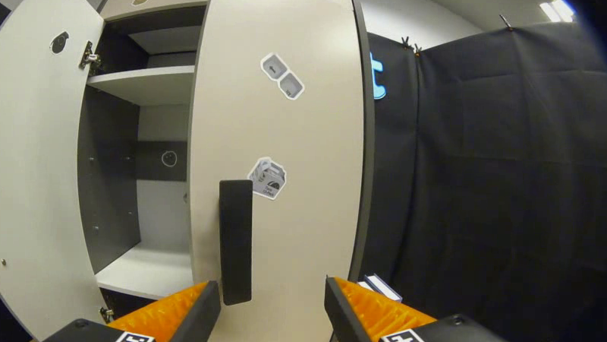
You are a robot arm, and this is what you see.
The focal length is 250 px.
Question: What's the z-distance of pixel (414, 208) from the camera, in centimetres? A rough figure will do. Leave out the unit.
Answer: 121

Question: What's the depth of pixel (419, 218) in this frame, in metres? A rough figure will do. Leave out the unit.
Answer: 1.16

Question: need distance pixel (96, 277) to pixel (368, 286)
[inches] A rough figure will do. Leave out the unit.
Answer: 28

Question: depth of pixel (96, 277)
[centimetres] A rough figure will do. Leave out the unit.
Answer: 30

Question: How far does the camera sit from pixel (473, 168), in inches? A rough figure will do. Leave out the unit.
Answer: 35

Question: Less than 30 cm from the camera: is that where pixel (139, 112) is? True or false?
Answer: false

